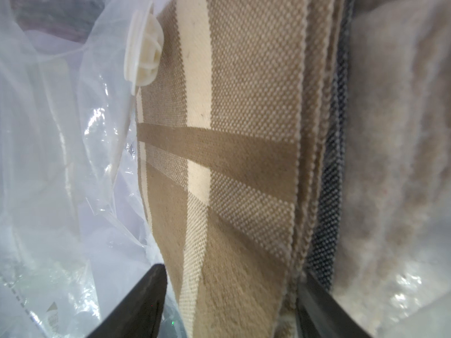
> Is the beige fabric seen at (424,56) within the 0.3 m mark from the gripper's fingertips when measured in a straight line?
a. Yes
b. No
a. Yes
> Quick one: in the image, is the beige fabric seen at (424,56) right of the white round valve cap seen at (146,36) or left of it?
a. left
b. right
b. right
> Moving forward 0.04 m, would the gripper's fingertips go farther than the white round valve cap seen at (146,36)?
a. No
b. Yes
a. No
